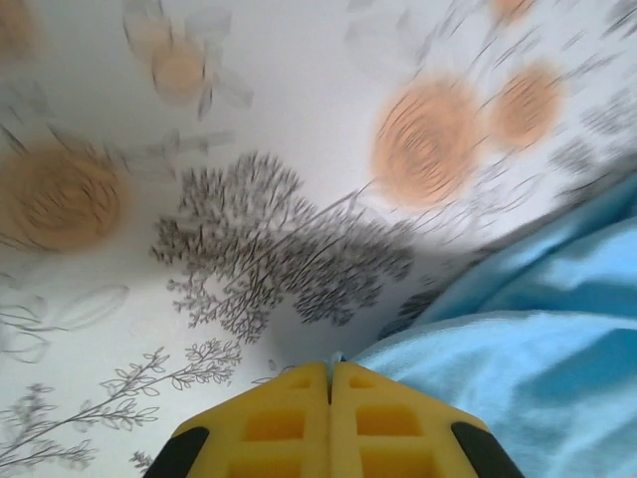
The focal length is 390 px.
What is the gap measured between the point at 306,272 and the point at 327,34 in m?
0.07

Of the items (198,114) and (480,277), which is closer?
(198,114)

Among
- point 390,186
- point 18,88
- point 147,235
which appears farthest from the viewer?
point 390,186

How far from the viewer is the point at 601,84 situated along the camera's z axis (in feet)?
0.47

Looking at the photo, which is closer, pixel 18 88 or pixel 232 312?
pixel 18 88

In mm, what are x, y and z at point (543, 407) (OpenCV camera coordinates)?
(104, 79, 180)

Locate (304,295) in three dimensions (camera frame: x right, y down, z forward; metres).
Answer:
(-0.006, 0.018, 0.128)

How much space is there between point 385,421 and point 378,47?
9.5 cm

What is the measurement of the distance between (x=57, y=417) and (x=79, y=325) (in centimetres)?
3.1

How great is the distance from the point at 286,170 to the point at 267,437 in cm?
6.9

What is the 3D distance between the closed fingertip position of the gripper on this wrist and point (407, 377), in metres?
0.06

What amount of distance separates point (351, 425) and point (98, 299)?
7.9 centimetres

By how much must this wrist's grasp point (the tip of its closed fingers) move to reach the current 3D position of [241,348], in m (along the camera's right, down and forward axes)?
(-0.028, 0.001, 0.033)

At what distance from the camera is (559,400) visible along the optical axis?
18.1 centimetres

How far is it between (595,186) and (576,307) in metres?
0.05

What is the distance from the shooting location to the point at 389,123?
11.8 cm

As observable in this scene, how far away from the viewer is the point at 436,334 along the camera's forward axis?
0.441ft

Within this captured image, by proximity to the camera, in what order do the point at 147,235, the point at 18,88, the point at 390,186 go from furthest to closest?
the point at 390,186 > the point at 147,235 > the point at 18,88

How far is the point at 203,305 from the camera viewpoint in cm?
11.6

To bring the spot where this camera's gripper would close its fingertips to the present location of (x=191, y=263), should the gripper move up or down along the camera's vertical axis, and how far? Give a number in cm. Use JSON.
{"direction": "up", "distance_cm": 2.8}

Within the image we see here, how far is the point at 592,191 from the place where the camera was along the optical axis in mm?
164

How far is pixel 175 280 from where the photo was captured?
0.11 meters

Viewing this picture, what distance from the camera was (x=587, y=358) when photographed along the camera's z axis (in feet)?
0.58

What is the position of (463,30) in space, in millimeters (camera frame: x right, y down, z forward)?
(43, -63, 116)

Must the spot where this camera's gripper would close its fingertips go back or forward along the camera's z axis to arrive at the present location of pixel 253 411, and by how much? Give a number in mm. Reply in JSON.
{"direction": "back", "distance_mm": 24}

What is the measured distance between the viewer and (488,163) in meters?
0.14

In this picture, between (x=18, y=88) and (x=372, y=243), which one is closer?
(x=18, y=88)
